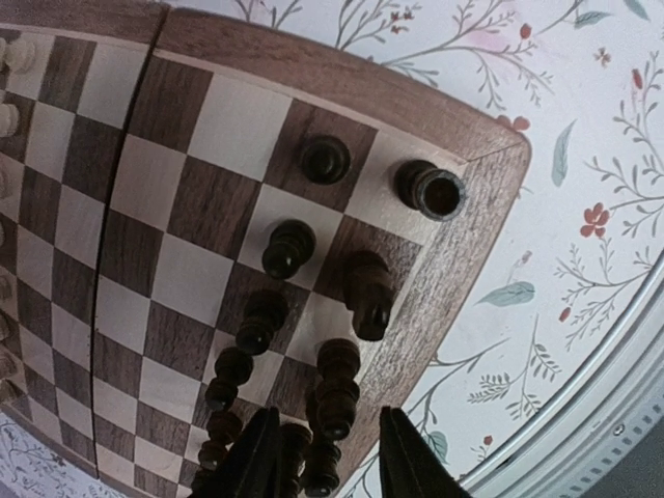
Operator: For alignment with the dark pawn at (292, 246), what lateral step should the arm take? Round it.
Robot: left: 1 centimetre
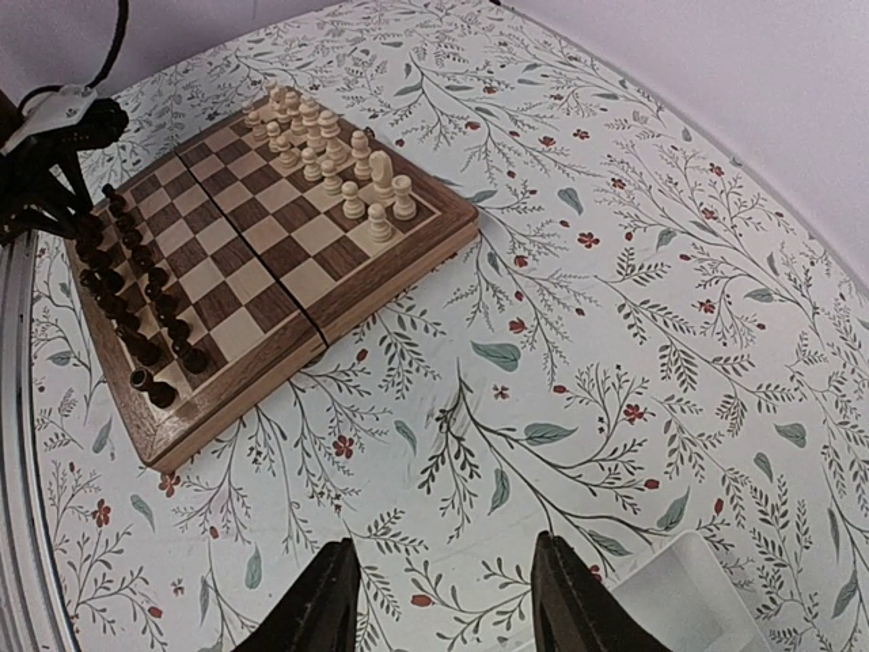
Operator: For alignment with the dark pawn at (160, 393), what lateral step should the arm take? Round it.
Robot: left: 17 centimetres
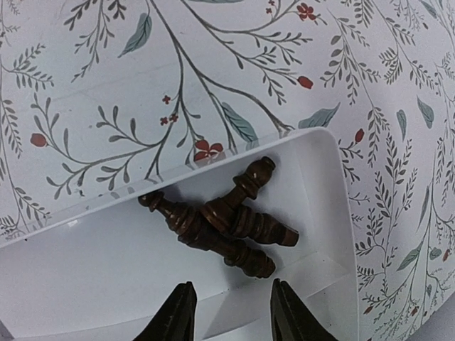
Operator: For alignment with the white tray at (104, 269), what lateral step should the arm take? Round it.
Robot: left: 7 centimetres
